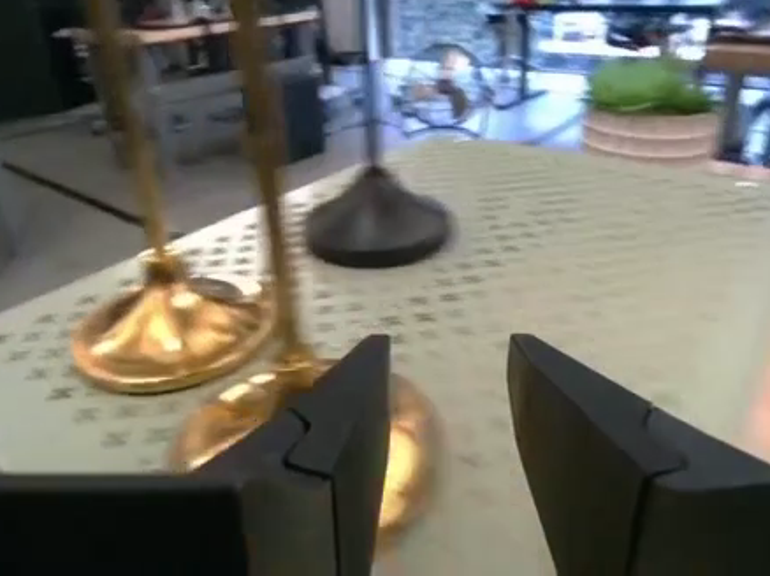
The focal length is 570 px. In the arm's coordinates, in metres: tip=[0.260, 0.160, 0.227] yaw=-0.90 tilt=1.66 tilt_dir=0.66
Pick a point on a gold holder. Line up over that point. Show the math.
Gold holder: at (180, 331)
Spot straight below the gripper: (458, 545)
Gap right in the picture ≈ -0.082 m
Gap up in the picture ≈ 0.073 m
Picture right, in the arm's axes = (cos(yaw), sin(yaw)) = (cos(-0.90), sin(-0.90)) = (0.622, -0.783)
Picture up, in the arm's axes = (-sin(yaw), cos(yaw)) = (0.783, 0.622)
Move = gap right × picture right + gap up × picture up = -0.082 × (0.622, -0.783) + 0.073 × (0.783, 0.622) = (0.006, 0.110) m
Goal = tip + move = (0.260, 0.160) + (0.006, 0.110) = (0.266, 0.270) m
Length of the move = √(0.006² + 0.110²) = 0.110 m
Lined up already (within 0.02 m)? 0.110 ≥ 0.02, so no
